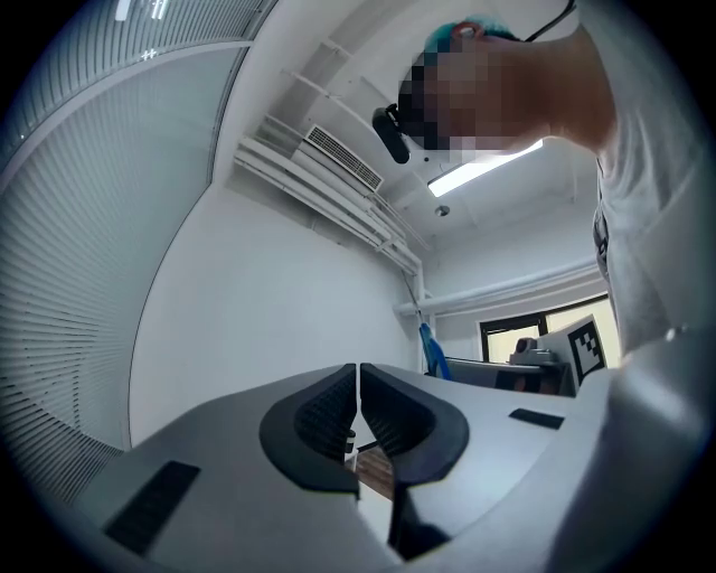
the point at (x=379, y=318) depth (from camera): 226.2 cm
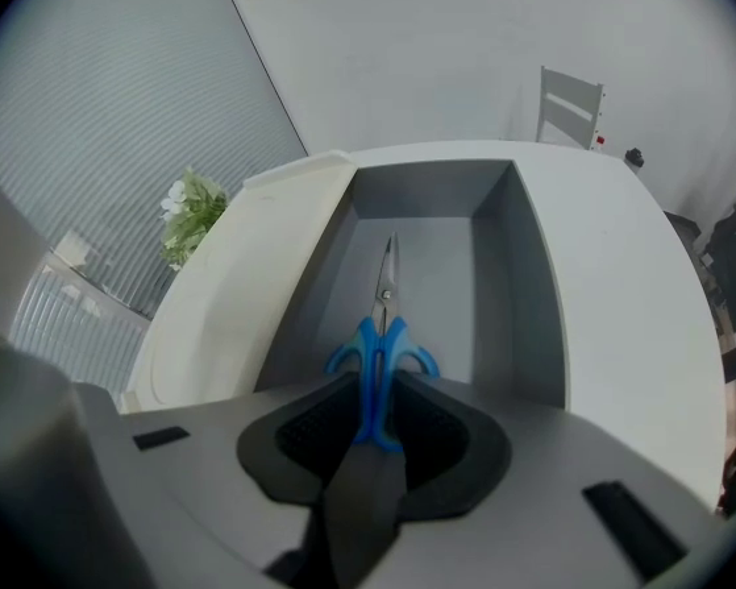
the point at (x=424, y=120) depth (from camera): 75.7 cm
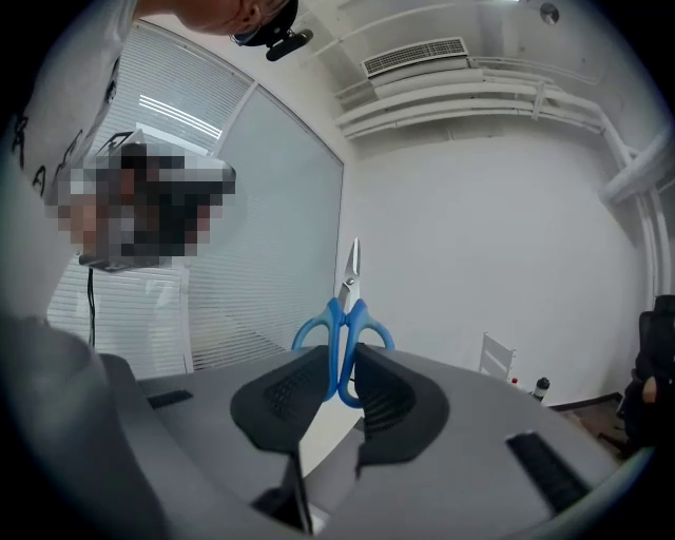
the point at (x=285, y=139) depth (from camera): 86.5 cm
